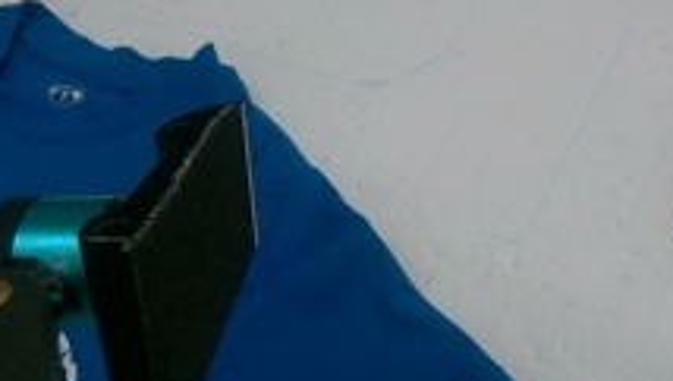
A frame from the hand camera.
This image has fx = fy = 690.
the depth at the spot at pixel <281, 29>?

Around 33.6 cm.

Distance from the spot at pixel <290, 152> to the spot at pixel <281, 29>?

9.6 cm or so.

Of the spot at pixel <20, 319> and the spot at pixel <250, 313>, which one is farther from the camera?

the spot at pixel <250, 313>

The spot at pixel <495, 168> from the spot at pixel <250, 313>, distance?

Looks like 10.4 cm.

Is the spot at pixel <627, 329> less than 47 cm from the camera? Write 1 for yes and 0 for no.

1

